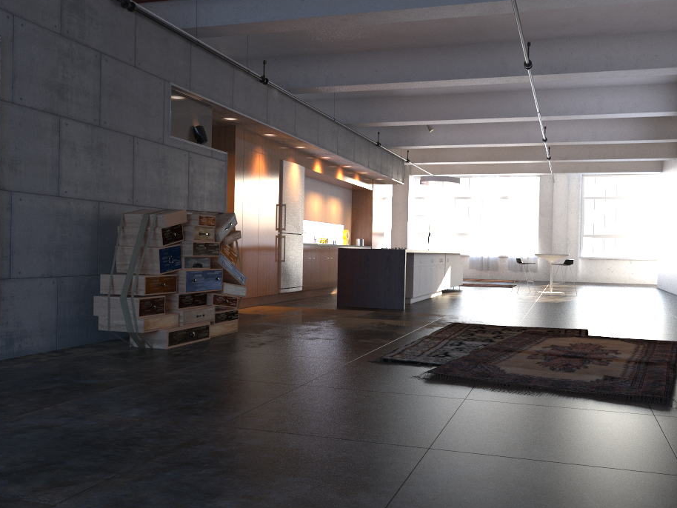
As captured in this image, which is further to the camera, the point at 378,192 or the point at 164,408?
the point at 378,192

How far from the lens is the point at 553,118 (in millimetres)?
12102

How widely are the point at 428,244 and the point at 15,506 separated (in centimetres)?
2015

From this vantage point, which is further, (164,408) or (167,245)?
(167,245)

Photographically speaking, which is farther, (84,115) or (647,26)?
(647,26)

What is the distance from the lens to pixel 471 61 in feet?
31.2

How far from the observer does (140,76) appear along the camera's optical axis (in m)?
6.85

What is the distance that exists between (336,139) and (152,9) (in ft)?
16.4

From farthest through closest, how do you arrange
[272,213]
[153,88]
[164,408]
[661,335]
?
[272,213], [661,335], [153,88], [164,408]

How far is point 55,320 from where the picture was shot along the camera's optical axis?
19.1ft

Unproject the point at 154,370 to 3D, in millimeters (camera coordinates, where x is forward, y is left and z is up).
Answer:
(4912, 1355, -862)

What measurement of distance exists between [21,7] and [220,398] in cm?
365

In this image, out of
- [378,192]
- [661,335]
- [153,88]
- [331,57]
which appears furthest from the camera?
[378,192]

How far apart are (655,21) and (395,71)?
362 cm

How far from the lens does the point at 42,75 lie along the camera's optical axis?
5.63m

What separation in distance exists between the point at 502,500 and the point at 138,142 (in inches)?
219

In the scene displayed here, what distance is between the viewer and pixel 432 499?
240cm

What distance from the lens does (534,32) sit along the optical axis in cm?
893

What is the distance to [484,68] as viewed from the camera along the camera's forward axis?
9456 millimetres

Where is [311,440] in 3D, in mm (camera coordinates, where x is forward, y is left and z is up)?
(3154, 128, -896)

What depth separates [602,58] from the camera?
8.91 m

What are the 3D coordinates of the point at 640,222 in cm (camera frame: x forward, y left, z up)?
(2199, -1035, 108)

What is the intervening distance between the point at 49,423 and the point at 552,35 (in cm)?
815
